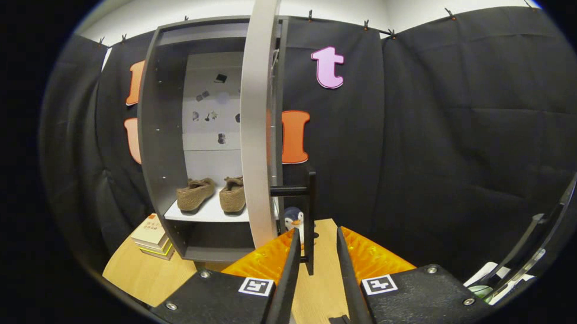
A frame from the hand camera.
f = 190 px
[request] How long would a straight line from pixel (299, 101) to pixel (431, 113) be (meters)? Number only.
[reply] 0.629
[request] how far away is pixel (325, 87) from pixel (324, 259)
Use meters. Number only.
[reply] 0.886
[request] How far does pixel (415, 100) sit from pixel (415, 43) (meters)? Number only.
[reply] 0.353
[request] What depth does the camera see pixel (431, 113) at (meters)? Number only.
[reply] 0.661
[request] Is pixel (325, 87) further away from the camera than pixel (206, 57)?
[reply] Yes
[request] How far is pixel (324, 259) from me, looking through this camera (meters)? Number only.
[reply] 0.653
